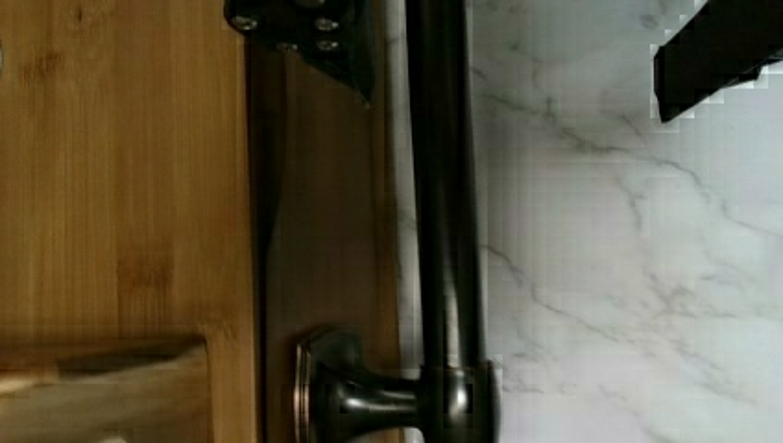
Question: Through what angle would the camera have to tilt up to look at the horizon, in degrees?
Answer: 69

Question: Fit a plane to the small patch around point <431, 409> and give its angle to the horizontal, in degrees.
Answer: 9

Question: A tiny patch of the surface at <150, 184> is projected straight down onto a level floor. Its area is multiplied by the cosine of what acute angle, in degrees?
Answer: 1

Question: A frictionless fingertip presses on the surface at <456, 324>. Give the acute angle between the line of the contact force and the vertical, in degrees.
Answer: 17

